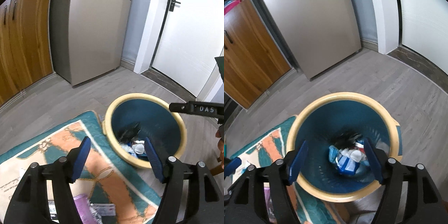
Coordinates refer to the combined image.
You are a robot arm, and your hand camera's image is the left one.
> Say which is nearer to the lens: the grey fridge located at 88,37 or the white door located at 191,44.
the grey fridge
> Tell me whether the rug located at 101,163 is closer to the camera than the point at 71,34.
yes
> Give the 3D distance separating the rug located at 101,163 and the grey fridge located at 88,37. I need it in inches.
28 in
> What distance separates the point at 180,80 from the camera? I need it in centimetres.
103 cm
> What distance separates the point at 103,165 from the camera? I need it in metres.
0.23 m
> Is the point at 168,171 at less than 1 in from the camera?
no
